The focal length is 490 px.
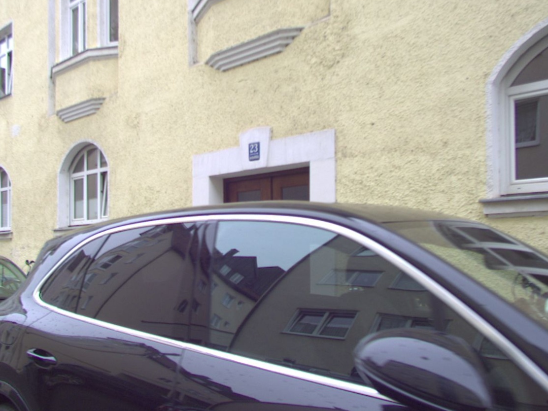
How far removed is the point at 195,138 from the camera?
7468mm

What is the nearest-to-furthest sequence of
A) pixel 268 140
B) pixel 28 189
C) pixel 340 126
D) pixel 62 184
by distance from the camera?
pixel 340 126 → pixel 268 140 → pixel 62 184 → pixel 28 189

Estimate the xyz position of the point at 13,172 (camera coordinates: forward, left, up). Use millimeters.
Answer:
(10978, 6006, 756)

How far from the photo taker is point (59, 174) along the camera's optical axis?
9821 millimetres

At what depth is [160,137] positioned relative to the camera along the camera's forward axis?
7954 millimetres

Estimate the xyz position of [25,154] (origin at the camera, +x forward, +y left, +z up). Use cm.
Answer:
(1069, 556, 113)

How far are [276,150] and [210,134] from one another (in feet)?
4.21

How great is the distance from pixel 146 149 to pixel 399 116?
14.3ft

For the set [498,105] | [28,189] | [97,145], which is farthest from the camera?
[28,189]

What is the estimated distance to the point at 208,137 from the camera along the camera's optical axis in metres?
7.29

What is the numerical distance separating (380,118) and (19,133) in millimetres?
8768

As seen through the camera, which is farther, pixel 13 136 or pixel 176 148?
pixel 13 136

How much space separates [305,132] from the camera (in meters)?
6.32

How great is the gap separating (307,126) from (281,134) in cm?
40

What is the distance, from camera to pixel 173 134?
307 inches

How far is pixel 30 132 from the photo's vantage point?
1059 cm

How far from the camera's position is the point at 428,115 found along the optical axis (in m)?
5.38

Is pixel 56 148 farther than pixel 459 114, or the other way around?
pixel 56 148

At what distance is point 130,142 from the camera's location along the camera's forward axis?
843cm

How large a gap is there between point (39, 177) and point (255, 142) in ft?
19.5

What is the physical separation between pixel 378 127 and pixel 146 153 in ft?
13.6

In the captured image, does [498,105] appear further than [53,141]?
No

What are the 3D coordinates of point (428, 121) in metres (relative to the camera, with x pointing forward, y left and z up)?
(5.36, -1.60, 0.85)
